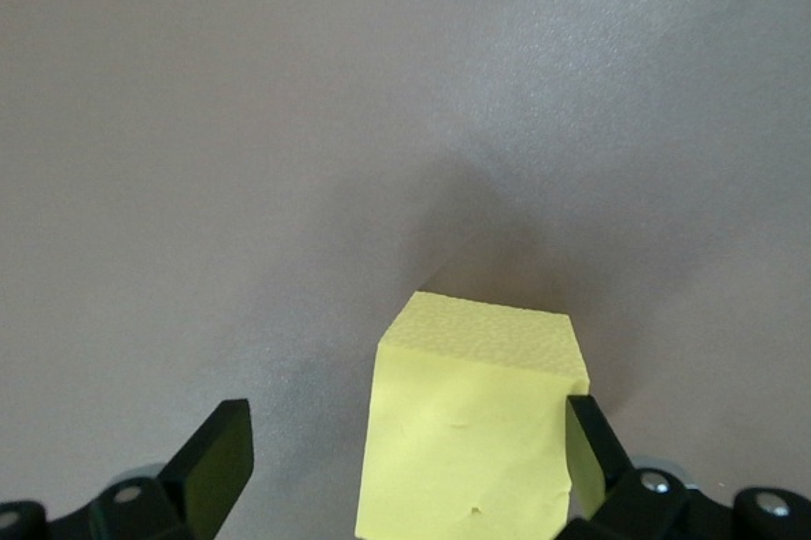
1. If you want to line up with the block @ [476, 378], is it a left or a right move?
right
